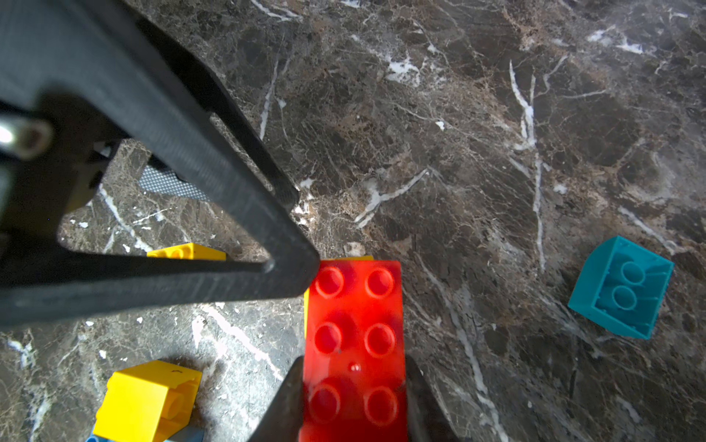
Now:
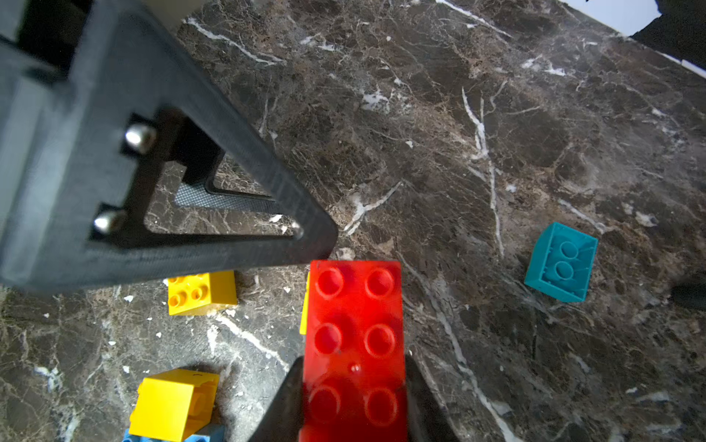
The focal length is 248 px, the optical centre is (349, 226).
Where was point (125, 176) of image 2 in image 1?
moved
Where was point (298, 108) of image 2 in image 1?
[312, 74]
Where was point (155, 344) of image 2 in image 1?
[135, 329]
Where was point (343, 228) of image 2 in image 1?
[354, 218]
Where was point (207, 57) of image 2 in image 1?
[213, 7]
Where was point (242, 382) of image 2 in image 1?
[226, 383]
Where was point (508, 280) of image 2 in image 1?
[547, 299]
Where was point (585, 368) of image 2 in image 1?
[635, 417]
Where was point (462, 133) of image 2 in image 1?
[506, 117]
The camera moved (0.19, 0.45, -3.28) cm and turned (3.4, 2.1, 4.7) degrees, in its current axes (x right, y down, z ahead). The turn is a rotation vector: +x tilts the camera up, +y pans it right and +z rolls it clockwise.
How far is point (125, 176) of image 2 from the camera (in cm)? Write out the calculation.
In image 1: it moved, so can't triangulate
Estimated depth ≈ 6.1 cm
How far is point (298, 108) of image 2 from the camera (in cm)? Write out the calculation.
In image 1: (312, 74)
Lens distortion: small, but non-square pixels can throw off triangulation
Estimated depth ≈ 27.0 cm
